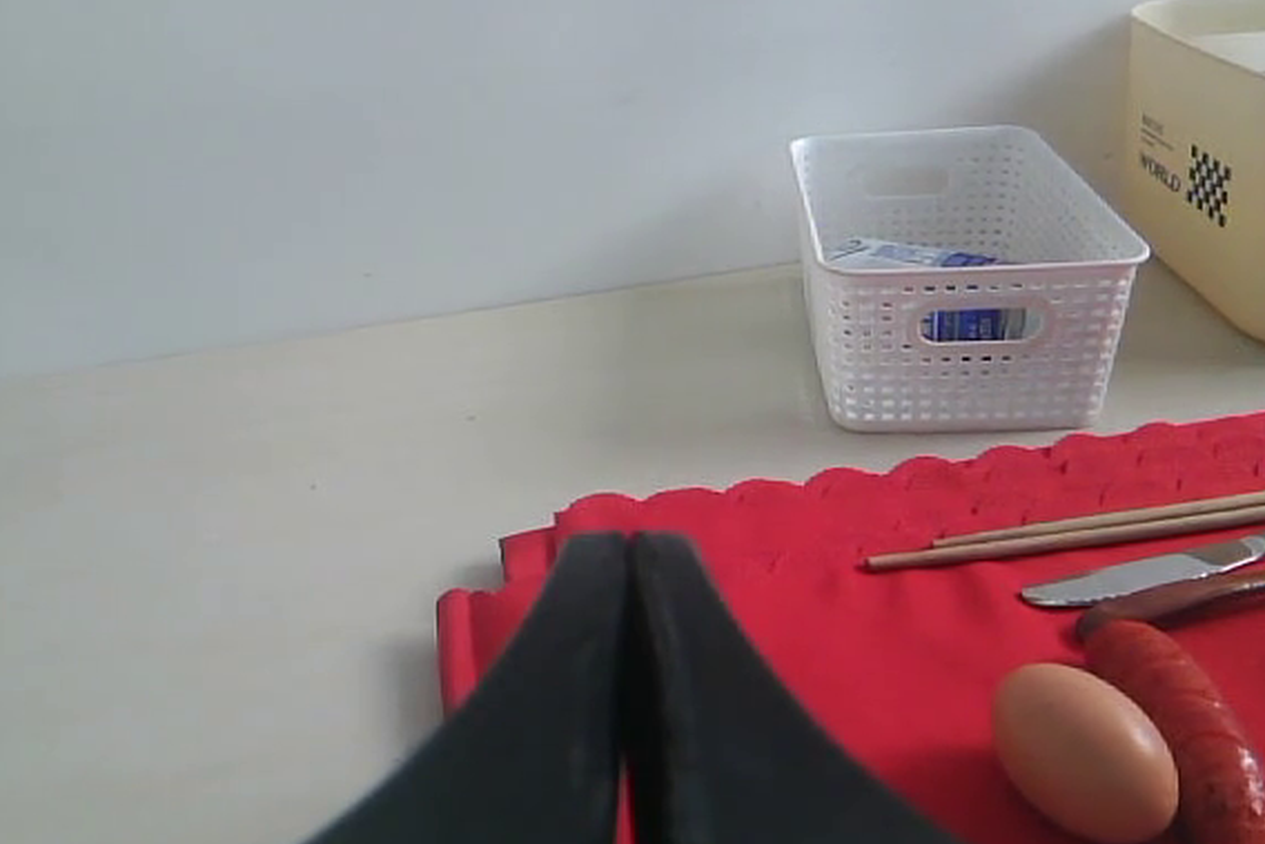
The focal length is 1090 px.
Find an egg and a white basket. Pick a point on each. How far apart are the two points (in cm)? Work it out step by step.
Egg: pixel (1083, 753), depth ≈ 31.8 cm
White basket: pixel (994, 192), depth ≈ 72.0 cm
Difference across the image ≈ 23.5 cm
Depth difference = 72.0 - 31.8 = 40.2 cm
Straight-line distance = √(difference across the image² + depth difference²) = √(23.5² + 40.2²) = 46.6 cm
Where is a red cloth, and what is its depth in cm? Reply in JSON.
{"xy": [894, 658], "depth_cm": 39.9}
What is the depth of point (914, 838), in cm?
6.6
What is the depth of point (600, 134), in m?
0.700
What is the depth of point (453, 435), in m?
0.582
